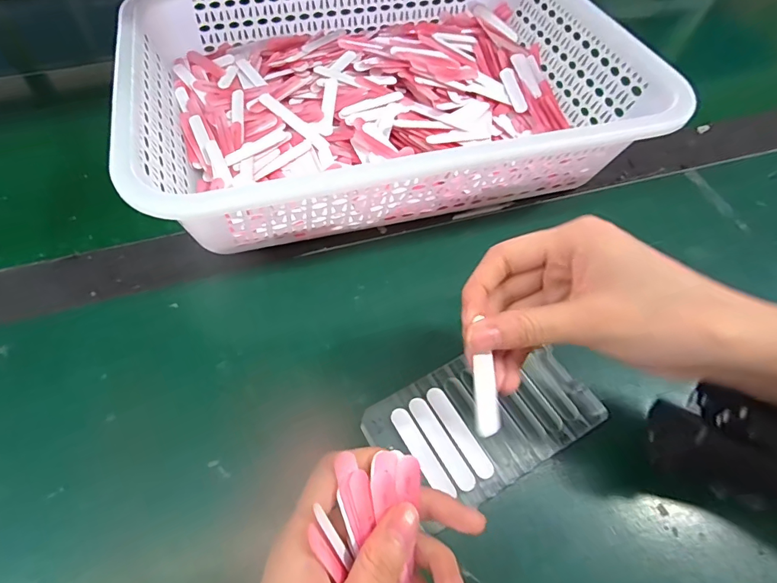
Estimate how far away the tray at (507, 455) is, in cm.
24.4
